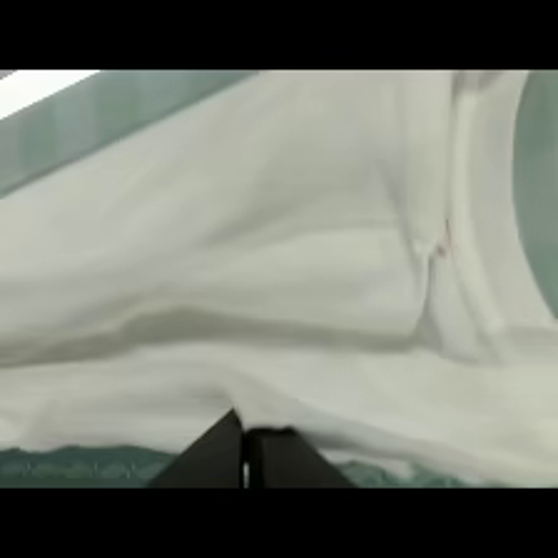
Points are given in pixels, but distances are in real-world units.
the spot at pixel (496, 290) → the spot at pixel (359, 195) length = 86 mm
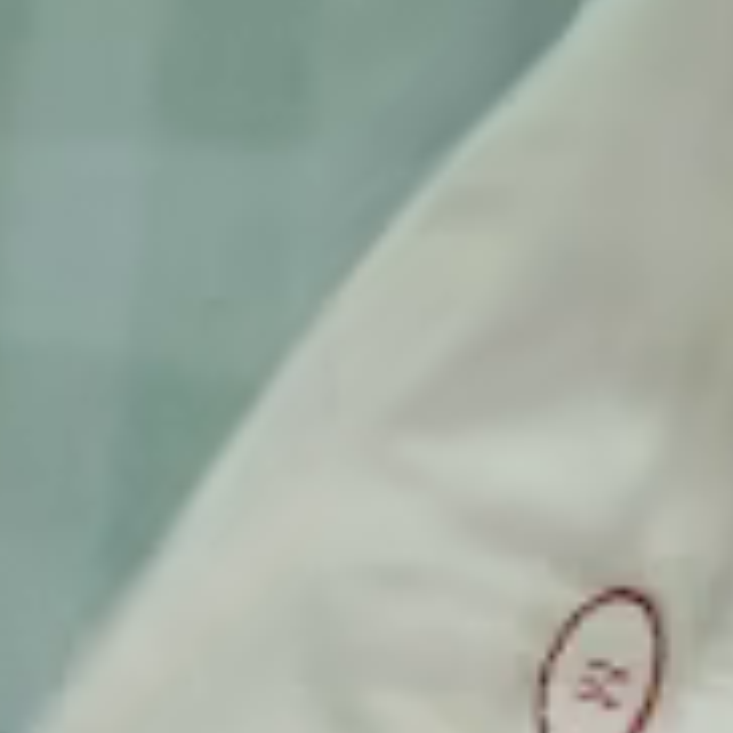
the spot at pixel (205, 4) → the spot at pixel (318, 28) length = 29 mm
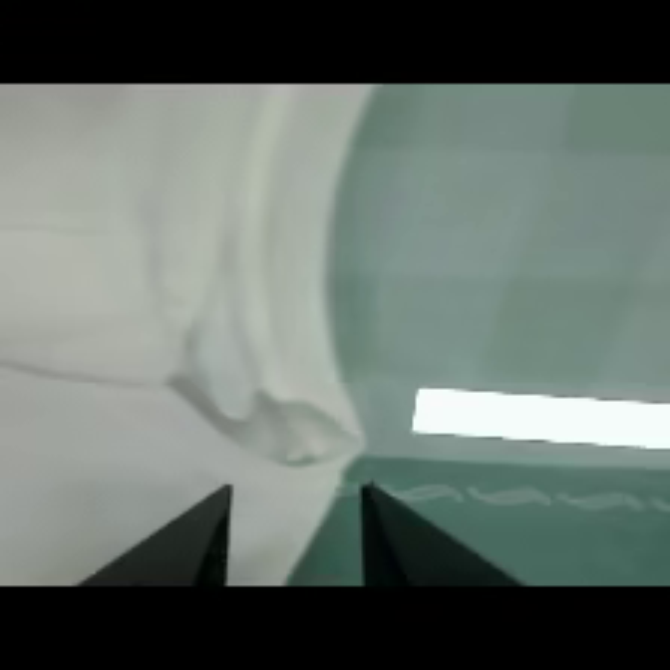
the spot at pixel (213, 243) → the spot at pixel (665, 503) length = 228 mm
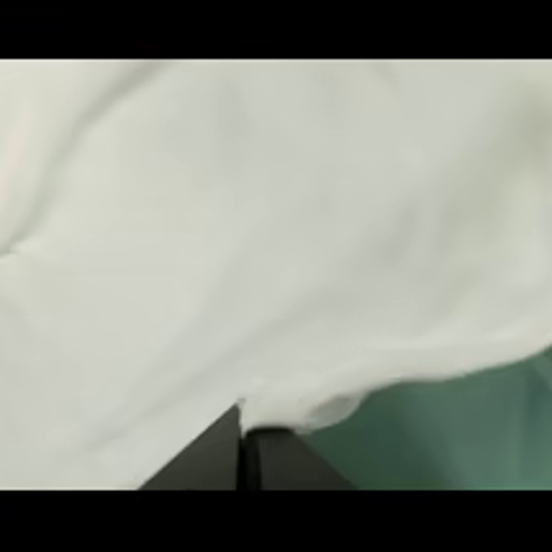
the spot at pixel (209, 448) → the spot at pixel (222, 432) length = 12 mm
